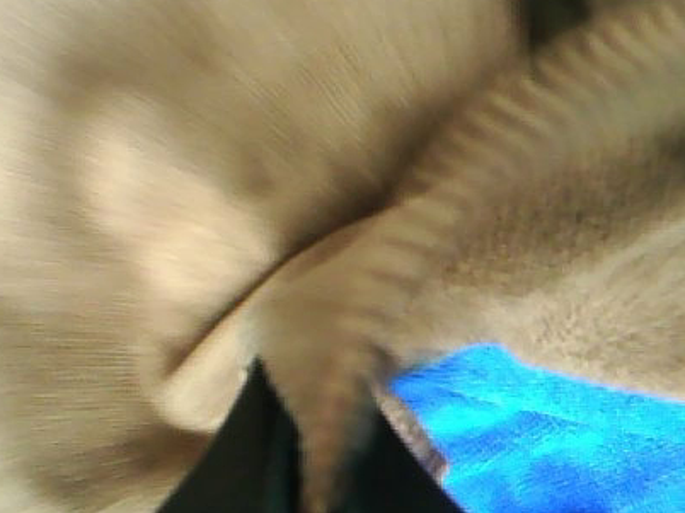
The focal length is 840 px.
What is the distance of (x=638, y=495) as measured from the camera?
0.199 meters

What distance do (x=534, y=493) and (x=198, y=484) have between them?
14.6 cm

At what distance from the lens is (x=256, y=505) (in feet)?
0.265

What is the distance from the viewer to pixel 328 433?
0.313 feet

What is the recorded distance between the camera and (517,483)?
8.42 inches

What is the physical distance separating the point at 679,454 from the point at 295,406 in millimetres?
122

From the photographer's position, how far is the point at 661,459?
195 mm

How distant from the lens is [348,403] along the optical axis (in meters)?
0.102

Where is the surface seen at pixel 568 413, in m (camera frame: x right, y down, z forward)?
(0.050, 0.035, 0.194)

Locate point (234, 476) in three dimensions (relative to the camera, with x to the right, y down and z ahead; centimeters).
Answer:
(-1.1, 2.2, 8.6)

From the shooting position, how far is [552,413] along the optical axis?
0.641 feet

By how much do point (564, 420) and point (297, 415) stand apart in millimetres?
113

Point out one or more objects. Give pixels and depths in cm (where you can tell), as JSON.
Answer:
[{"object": "brown towel", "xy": [99, 82]}, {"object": "blue cloth", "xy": [610, 471], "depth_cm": 20.1}]

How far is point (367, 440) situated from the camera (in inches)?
3.70
